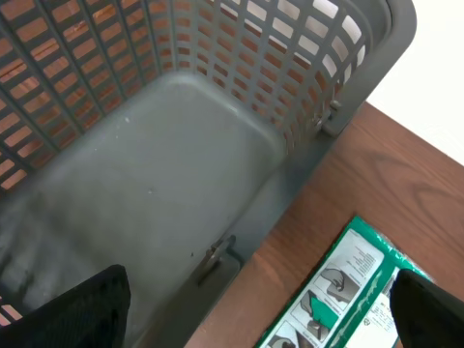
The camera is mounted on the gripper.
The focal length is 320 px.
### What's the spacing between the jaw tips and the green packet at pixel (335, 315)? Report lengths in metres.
About 0.344 m straight-line.

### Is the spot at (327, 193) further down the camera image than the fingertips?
No.

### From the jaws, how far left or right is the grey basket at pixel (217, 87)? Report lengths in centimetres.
That's 7.1 cm left.

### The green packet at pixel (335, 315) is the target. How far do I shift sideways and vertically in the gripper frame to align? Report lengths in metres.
Shift 0.092 m right and 0.260 m down.

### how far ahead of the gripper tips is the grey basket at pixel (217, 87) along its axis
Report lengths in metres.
About 0.433 m along the axis.

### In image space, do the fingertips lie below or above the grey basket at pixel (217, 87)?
In the frame, the fingertips are below the grey basket at pixel (217, 87).

